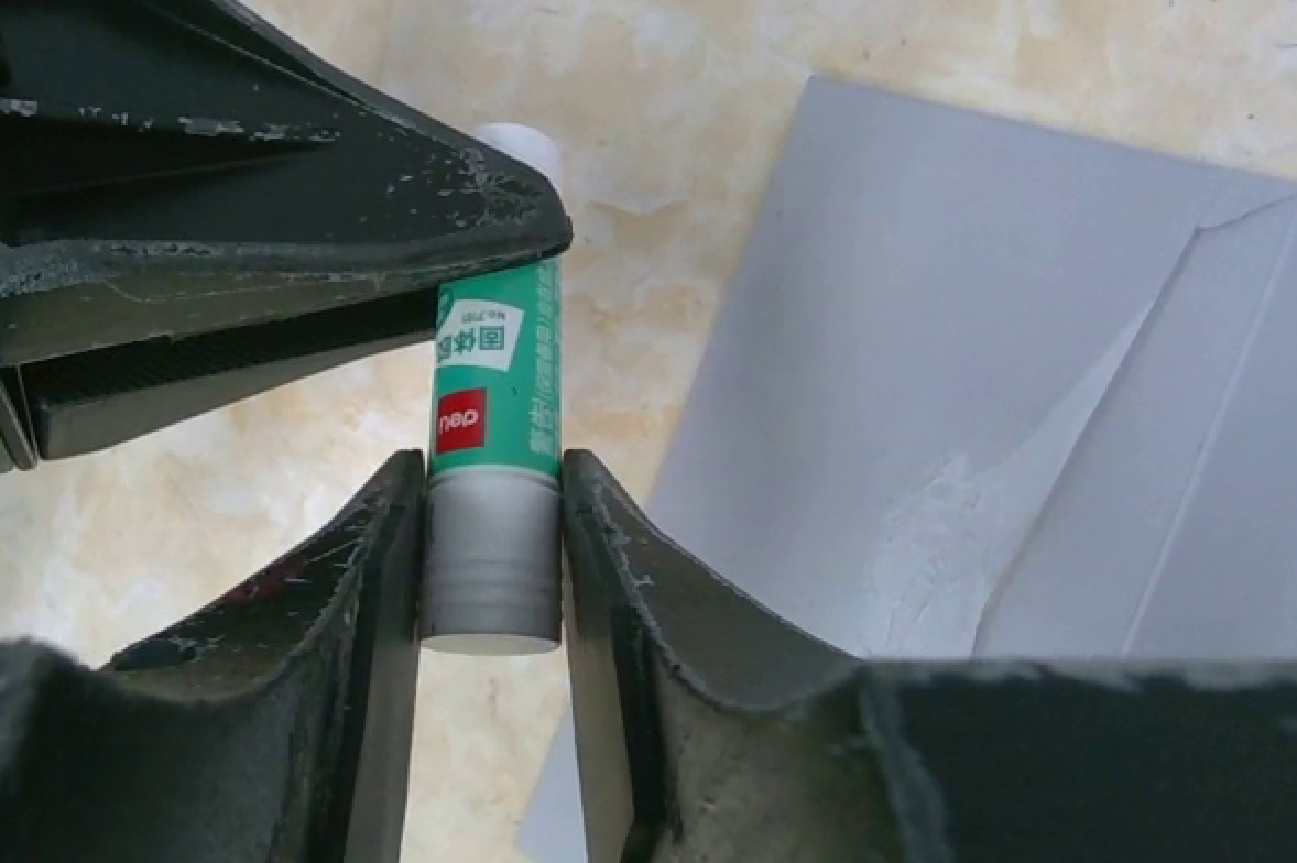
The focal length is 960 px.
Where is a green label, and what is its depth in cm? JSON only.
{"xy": [496, 320], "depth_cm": 13.9}
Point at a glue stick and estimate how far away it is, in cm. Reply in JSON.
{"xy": [489, 558], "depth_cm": 12.7}
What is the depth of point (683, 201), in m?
0.26
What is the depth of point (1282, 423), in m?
0.20
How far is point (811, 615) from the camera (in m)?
0.23
